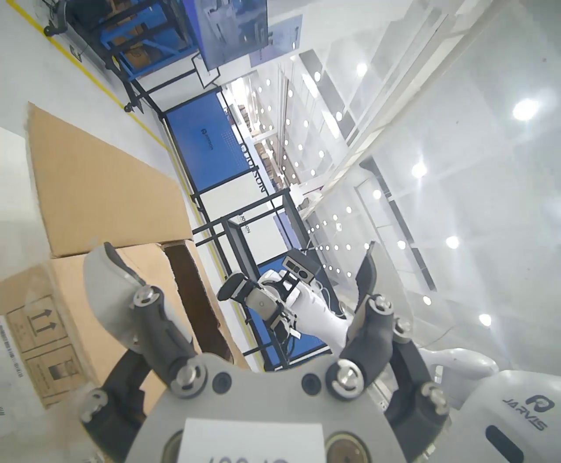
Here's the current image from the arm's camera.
**Guess how far the surface at (377, 314) is from the lens. Use m. Use a full sentence.**
Seen from the camera, the surface at (377, 314) lies at a depth of 0.08 m.

**Which is closer to where the photo was taken from, the surface at (493, 171) or the surface at (113, 53)? Use a full sentence.**
From the camera's viewpoint, the closer of the surface at (493, 171) and the surface at (113, 53) is the surface at (113, 53).

**Would the surface at (401, 311) be more than 0.2 m from the camera in this shot?**
nope

**Find the depth of the surface at (381, 155). Use m. Use a full sentence.**
The z-distance from the camera to the surface at (381, 155) is 4.69 m.

**distance camera the surface at (84, 116)
Use m. Use a full sentence.**
In this image, the depth of the surface at (84, 116) is roughly 1.48 m.

**What's the camera's distance to the surface at (397, 29) in m? Use a full sentence.**
The surface at (397, 29) lies at roughly 3.42 m from the camera.

